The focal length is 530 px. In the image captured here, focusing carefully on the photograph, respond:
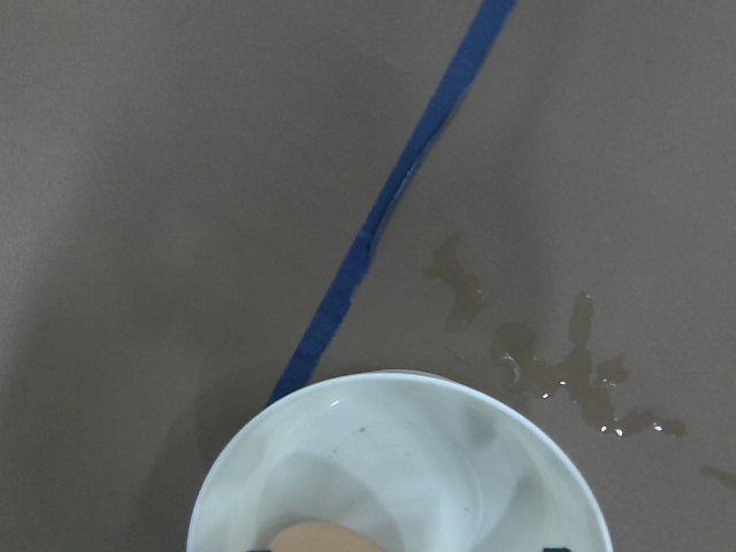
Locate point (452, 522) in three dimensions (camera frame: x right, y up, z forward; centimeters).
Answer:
(3.0, -8.8, 19.3)

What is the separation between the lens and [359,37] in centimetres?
18.3

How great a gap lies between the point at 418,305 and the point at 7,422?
0.555 ft

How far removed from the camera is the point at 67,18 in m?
0.19

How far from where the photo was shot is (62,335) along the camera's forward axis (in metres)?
0.20

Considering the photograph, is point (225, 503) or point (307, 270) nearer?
point (225, 503)

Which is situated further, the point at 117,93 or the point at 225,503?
the point at 117,93

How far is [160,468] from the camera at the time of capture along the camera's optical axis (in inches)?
8.11

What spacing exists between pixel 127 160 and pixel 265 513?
13.8cm

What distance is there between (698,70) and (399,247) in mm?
112

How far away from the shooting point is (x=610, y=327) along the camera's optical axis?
18.3 cm

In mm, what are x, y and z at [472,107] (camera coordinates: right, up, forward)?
(35, 58, 181)

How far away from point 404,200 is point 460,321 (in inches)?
1.84

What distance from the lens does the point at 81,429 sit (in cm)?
20.8

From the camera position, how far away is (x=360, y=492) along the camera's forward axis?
0.20 m

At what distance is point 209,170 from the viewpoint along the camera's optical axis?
0.633 feet

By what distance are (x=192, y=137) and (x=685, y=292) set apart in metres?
0.18

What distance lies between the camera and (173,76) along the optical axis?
19.1 cm

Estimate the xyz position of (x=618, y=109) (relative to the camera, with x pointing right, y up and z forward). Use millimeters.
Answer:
(82, 56, 176)
